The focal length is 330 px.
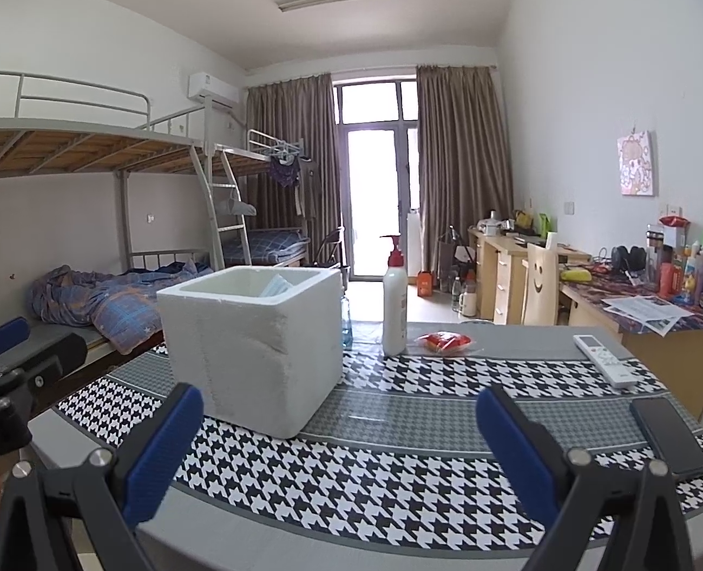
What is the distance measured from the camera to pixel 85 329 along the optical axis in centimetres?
126.3

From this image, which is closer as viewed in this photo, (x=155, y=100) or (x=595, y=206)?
(x=595, y=206)

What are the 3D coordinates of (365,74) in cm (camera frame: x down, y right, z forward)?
(-256.9, 19.5, 346.8)

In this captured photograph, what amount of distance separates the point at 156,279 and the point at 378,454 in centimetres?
171.2

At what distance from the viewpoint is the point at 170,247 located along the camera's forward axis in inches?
109.55

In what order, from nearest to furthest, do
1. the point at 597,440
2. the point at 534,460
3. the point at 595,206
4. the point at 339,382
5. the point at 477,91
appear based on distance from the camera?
the point at 534,460, the point at 597,440, the point at 339,382, the point at 595,206, the point at 477,91

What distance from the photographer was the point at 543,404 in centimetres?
35.2

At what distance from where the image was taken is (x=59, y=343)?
110mm

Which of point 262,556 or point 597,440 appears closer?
point 262,556

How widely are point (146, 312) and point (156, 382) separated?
1088mm

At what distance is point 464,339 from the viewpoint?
51.4cm

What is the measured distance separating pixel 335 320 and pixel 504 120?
3.836 meters

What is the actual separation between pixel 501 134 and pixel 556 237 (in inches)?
83.91

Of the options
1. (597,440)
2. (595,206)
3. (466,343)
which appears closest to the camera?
(597,440)

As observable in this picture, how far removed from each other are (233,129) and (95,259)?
2532 mm

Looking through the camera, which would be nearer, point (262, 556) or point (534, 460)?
point (534, 460)

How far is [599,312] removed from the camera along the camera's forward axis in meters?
0.668

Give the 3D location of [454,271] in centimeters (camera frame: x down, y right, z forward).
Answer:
(-13.5, 101.6, 315.8)

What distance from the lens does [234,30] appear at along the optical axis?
2.615m

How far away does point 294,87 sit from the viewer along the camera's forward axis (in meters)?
3.600

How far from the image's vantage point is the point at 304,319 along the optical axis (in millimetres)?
336

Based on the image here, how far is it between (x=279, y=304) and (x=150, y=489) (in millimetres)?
227

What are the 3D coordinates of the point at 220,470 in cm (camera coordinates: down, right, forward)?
(17.9, -12.6, 26.8)
